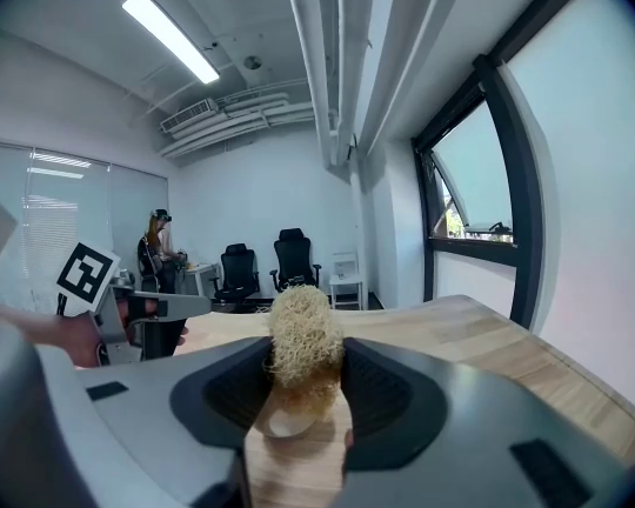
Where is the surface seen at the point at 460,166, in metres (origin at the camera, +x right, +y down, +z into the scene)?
(1.064, -0.641, 1.031)

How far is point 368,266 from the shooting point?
2400 millimetres

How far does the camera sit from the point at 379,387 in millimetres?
71

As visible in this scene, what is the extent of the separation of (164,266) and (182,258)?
0.34m

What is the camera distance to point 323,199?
251.8 cm

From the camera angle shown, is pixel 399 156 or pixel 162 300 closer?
pixel 162 300

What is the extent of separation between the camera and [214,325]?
62.3 cm

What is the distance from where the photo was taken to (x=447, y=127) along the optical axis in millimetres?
865

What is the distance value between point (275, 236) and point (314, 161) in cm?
128.1

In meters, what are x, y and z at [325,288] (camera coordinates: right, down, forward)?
(0.117, 0.522, 2.626)

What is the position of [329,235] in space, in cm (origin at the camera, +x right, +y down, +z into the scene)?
(18.1, -26.6, 256.3)

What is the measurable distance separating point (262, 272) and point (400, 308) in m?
2.33

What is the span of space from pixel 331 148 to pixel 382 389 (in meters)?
2.28

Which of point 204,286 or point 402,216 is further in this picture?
point 204,286

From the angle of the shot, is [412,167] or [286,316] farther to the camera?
[412,167]

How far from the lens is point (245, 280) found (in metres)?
2.45

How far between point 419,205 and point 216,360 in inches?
66.34

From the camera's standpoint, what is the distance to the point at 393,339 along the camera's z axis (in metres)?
0.45

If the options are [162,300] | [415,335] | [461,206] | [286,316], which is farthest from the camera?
[461,206]

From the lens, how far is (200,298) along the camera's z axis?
0.20 meters

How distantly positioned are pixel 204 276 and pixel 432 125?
10.839ft

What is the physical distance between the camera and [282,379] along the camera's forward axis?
95 mm

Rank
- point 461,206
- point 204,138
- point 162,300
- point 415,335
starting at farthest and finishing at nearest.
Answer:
point 204,138 > point 461,206 > point 415,335 > point 162,300
